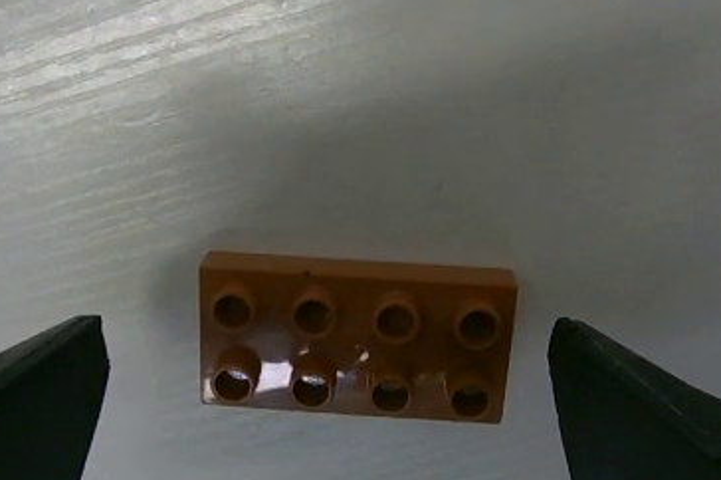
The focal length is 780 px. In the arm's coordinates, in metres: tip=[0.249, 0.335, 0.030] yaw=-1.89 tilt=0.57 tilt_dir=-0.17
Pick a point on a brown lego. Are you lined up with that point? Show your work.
Brown lego: at (341, 336)
Where the gripper would land: (330, 324)
Error right in the image ≈ 0.002 m
Error up in the image ≈ -0.003 m
Image right, in the arm's axes = (cos(yaw), sin(yaw)) = (cos(-1.89), sin(-1.89)) = (-0.314, -0.949)
Image up, in the arm's axes = (-sin(yaw), cos(yaw)) = (0.949, -0.314)
Move = error right × image right + error up × image up = 0.002 × (-0.314, -0.949) + (-0.003) × (0.949, -0.314) = (-0.003, -0.001) m
New position = tip + move = (0.249, 0.335) + (-0.003, -0.001) = (0.246, 0.334) m
Length of the move = √((-0.003)² + (-0.001)²) = 0.003 m
Lined up (within 0.02 m)? 0.003 < 0.02, so yes
